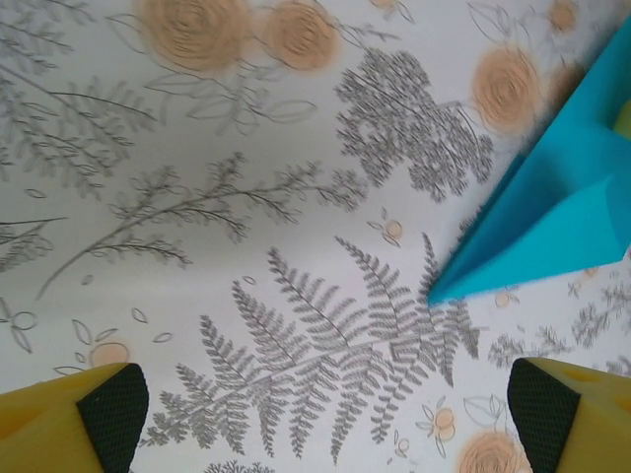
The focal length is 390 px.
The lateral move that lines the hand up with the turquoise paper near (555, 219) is 10.5 centimetres right.
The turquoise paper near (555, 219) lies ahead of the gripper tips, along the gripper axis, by 9.0 centimetres.
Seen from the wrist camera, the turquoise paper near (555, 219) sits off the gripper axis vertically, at 0.4 centimetres up.
